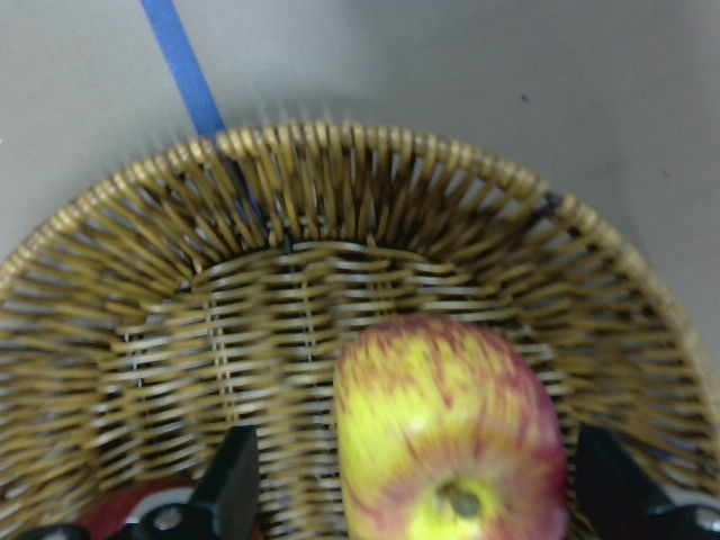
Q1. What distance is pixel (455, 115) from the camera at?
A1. 173 mm

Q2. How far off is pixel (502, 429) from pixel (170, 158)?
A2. 107 mm

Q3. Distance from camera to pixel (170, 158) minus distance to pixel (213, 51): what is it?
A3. -33 mm

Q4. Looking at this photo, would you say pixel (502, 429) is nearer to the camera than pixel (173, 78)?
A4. Yes

